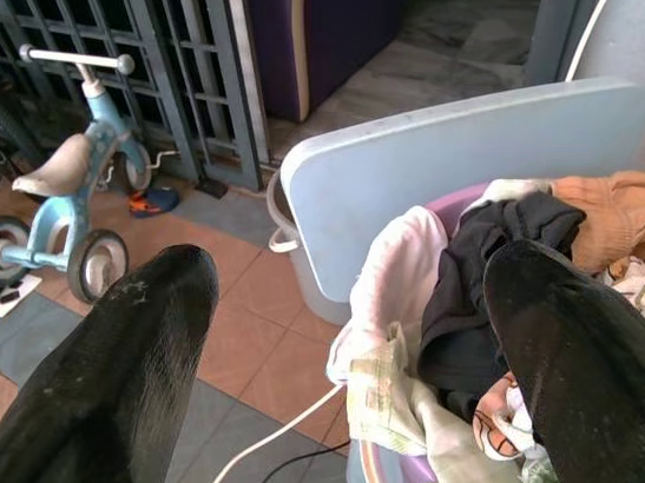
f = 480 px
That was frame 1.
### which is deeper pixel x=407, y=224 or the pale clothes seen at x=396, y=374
pixel x=407, y=224

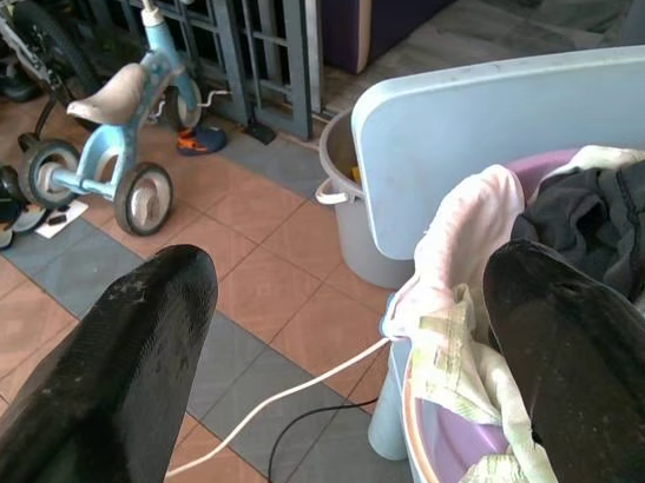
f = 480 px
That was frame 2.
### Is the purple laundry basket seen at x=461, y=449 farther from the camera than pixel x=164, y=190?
no

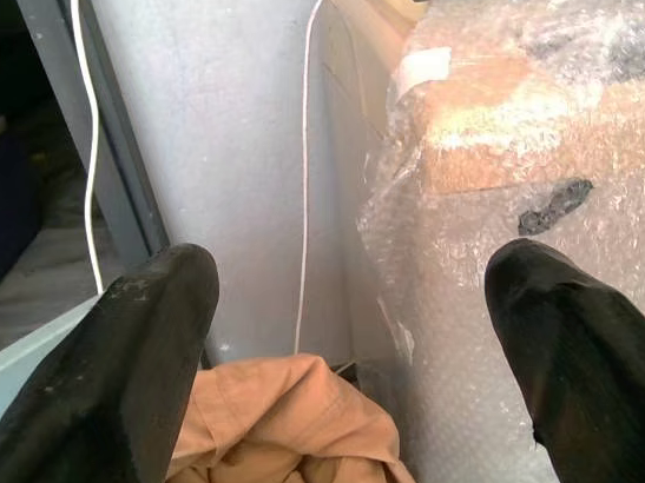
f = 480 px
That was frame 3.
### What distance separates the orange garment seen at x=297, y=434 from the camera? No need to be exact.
35 cm

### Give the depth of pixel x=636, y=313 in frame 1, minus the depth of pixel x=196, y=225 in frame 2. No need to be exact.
-111 cm

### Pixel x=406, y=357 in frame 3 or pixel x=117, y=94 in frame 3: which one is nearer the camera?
pixel x=406, y=357 in frame 3

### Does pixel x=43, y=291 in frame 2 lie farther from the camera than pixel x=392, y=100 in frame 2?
yes

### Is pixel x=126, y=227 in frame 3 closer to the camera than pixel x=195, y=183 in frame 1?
yes

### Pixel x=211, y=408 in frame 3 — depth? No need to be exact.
35 cm

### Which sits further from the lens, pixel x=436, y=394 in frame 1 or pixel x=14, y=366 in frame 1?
pixel x=14, y=366 in frame 1

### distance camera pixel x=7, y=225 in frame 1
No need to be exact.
116 cm

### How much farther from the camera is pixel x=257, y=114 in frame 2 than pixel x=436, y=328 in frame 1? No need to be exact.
107 cm

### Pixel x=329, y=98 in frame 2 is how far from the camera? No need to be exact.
148 cm

